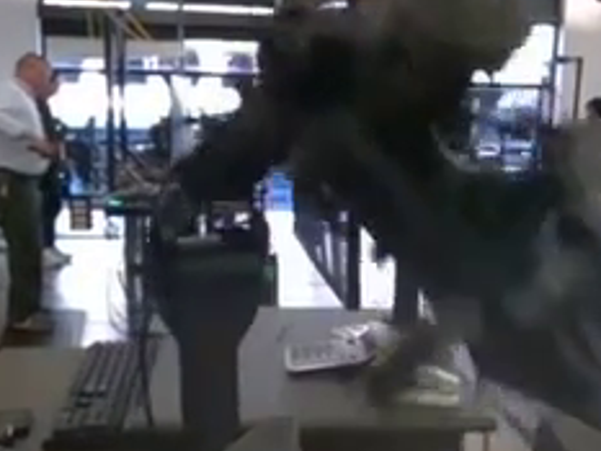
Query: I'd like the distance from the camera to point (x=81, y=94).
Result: Estimated at 548 centimetres.
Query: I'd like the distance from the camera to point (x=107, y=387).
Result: Estimated at 129 centimetres.
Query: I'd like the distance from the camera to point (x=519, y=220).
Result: Estimated at 39 centimetres.
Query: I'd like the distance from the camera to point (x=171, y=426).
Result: Estimated at 107 centimetres.
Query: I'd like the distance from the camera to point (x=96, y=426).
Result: Estimated at 113 centimetres.
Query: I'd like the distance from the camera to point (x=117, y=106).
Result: Estimated at 543 centimetres.
